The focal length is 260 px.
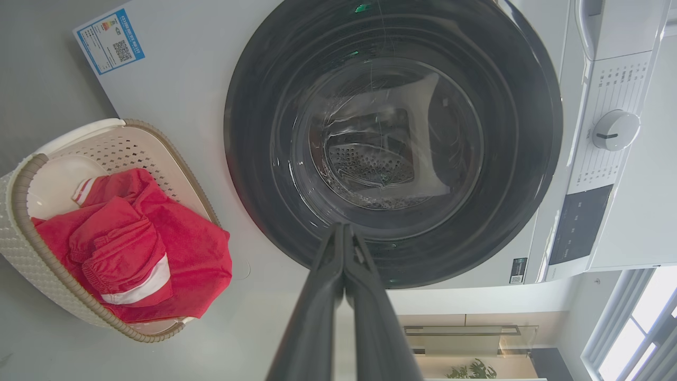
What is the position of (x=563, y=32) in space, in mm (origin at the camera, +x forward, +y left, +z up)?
(258, -238, 185)

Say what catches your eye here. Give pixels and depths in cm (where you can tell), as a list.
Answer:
- basket [20,233]
- clothes [159,254]: 37.6 cm
- door [254,159]: 35.2 cm

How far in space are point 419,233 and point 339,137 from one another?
19.8cm

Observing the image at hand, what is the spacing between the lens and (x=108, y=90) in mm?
341

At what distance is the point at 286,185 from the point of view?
41.1cm

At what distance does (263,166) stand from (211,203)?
5.03 inches

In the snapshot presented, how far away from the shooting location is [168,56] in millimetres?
318

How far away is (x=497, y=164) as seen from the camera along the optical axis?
0.329m

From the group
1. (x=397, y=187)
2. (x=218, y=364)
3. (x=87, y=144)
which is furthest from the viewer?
(x=218, y=364)

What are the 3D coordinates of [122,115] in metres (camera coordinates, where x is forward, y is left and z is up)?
(0.356, 0.308, 0.130)

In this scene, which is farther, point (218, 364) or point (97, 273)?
point (218, 364)

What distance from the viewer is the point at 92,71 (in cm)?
33.5

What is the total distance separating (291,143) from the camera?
39.2 centimetres

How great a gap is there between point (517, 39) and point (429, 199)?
22.7 centimetres

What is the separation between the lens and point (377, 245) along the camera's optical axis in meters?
0.443

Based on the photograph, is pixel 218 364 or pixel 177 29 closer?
pixel 177 29

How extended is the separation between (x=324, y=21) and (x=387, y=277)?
1.213 ft

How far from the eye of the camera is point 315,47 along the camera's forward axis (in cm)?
29.3
